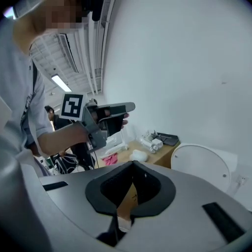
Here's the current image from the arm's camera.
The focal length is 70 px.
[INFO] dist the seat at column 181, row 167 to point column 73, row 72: 341 cm
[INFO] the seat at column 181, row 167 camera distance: 35 cm
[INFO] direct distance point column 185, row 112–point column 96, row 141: 57 cm
